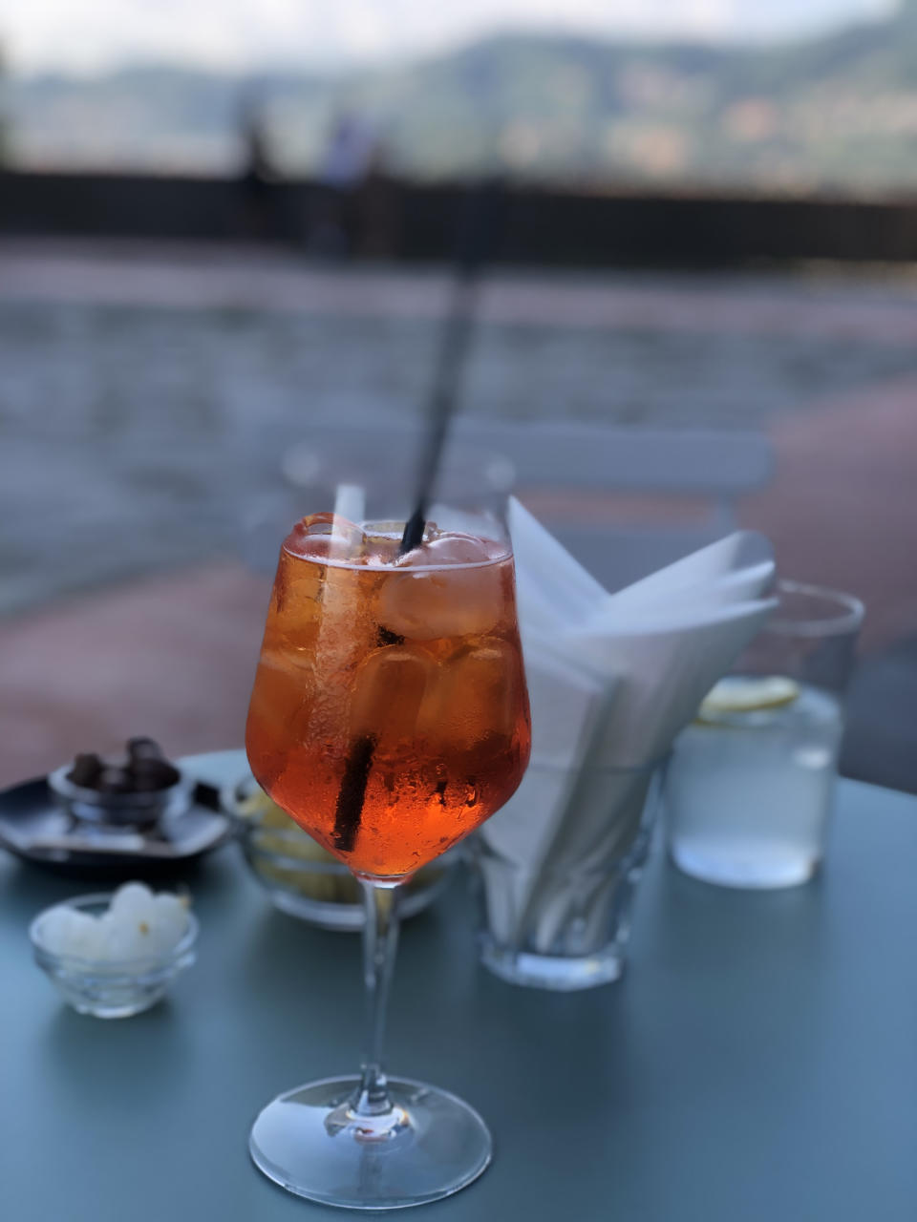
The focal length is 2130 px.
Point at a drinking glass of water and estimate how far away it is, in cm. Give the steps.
Pixel: (765, 750)
Endpoints: (719, 882), (824, 589)
Span in pixels = sqrt((824 - 719)^2 + (882 - 589)^2) = 311 px
True span: about 12.9 cm
Depth = focal length * true span / span in pixels = 2130 * 12.9 / 311 = 88.4 cm
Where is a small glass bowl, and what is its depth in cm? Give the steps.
Pixel: (314, 867)
Endpoints: (223, 811), (419, 911)
Span in pixels = sqrt((419 - 223)^2 + (911 - 811)^2) = 220 px
True span: about 8.5 cm
Depth = focal length * true span / span in pixels = 2130 * 8.5 / 220 = 82.3 cm
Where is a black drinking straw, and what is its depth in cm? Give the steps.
Pixel: (429, 456)
Endpoints: (341, 847), (488, 187)
Span in pixels = sqrt((488 - 341)^2 + (847 - 187)^2) = 676 px
True span: about 19.2 cm
Depth = focal length * true span / span in pixels = 2130 * 19.2 / 676 = 60.5 cm
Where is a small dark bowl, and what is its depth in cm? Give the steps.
Pixel: (121, 802)
Endpoints: (55, 798), (190, 804)
Span in pixels = sqrt((190 - 55)^2 + (804 - 798)^2) = 135 px
True span: about 5.6 cm
Depth = focal length * true span / span in pixels = 2130 * 5.6 / 135 = 88.4 cm
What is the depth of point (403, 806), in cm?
65.5
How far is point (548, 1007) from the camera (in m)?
0.774
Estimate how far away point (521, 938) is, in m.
0.790
